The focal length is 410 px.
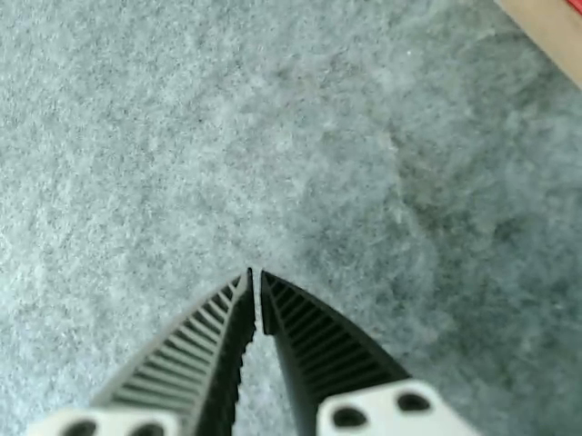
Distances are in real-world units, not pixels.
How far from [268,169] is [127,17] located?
0.109 metres

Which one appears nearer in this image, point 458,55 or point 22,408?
point 458,55

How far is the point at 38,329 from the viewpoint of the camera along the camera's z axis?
192 millimetres

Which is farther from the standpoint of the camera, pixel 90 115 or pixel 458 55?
pixel 90 115

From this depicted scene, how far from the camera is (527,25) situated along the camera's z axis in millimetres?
126

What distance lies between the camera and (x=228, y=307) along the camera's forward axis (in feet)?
0.351

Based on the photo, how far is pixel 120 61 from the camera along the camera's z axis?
0.190 metres

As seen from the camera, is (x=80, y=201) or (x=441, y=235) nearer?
(x=441, y=235)

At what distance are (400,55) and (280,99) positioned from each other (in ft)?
0.147

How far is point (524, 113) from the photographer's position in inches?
5.01

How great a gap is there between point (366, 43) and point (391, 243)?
71 mm

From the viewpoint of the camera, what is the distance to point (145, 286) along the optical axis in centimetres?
17.1

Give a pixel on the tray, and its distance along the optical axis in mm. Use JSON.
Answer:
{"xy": [556, 27], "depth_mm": 123}

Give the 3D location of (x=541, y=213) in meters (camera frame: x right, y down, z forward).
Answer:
(0.077, 0.000, 0.124)

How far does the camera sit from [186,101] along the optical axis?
17.4 centimetres

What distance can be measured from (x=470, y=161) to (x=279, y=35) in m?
0.085

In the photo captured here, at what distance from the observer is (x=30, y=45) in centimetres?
21.4

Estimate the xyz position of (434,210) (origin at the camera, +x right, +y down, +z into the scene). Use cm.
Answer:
(4.9, -0.1, 13.4)
